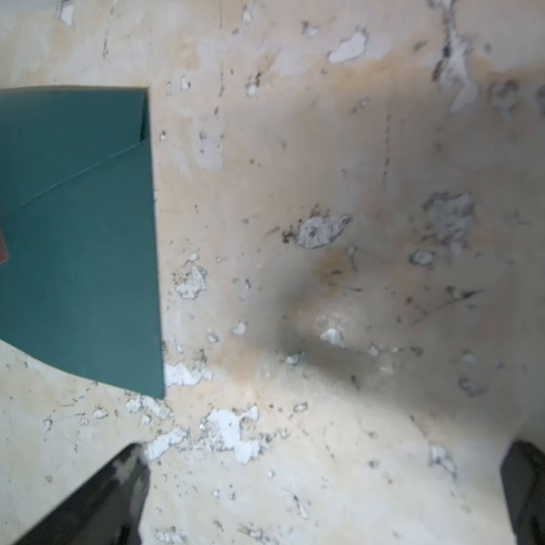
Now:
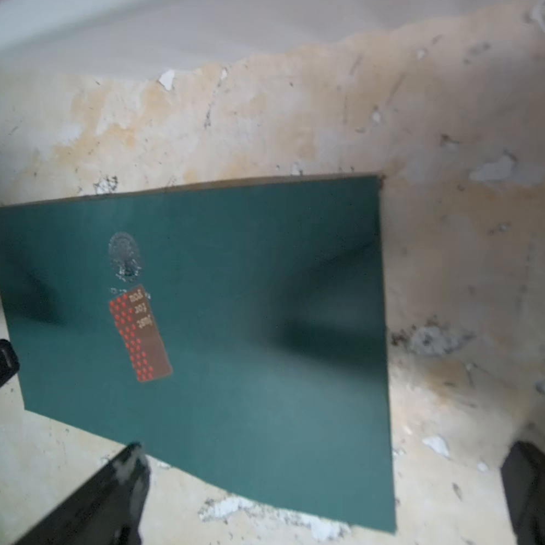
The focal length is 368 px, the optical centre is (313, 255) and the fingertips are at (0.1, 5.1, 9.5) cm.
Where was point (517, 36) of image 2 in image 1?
out of view
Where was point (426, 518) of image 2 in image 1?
[332, 414]
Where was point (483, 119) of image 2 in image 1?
out of view
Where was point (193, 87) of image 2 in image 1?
[89, 17]
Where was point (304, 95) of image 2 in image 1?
[185, 7]
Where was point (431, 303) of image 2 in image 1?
[312, 194]
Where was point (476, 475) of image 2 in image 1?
[369, 361]
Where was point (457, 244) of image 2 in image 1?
[327, 129]
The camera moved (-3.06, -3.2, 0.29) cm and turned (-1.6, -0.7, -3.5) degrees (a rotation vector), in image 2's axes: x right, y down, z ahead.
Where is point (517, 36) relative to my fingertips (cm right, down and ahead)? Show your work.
In image 1: out of view, so can't triangulate
Depth ~ 8.3 cm
Right of the camera ~ 4.6 cm
Down from the camera ~ -4.6 cm
Offset = (right, down, depth) - fingertips = (4.6, -4.6, 8.3) - (0.1, 5.1, 9.5) = (4.5, -9.7, -1.2) cm
Between the fingers? no
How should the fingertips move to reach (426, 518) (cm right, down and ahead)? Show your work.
In image 1: (332, 414)
Lens distortion: small
Corrected for the turn = (332, 414) rotated by (1.6, 0.7, 3.5) degrees = (327, 403)
Shift in y = 403 - 518 = -115 px
Pixels from centre = 403 - 255 = 148 px
Depth = (focal length * move down - pixels from centre * move ahead) / shift = (368 * (-3.2) - 148 * 0.29) / (-115) = (-1177.6 - 42.92) / (-115) = -1220.52 / (-115) = 10.6 cm
Right of the camera ~ 3.2 cm
Down from the camera ~ 7.1 cm
Offset = (right, down, depth) - fingertips = (3.2, 7.1, 10.6) - (0.1, 5.1, 9.5) = (3.1, 2.0, 1.1) cm
Between the fingers? no
